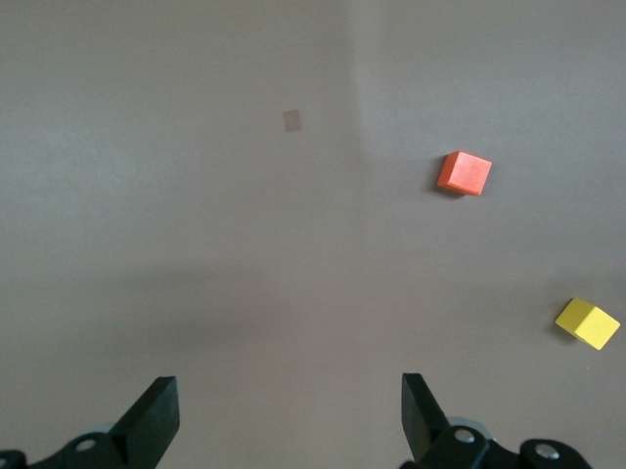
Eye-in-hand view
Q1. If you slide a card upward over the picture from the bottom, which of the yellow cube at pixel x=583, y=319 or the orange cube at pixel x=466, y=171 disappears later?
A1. The orange cube

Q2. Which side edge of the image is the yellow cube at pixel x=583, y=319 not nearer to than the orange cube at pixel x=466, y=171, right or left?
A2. Left

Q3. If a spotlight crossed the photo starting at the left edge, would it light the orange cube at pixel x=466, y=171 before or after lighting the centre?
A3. After

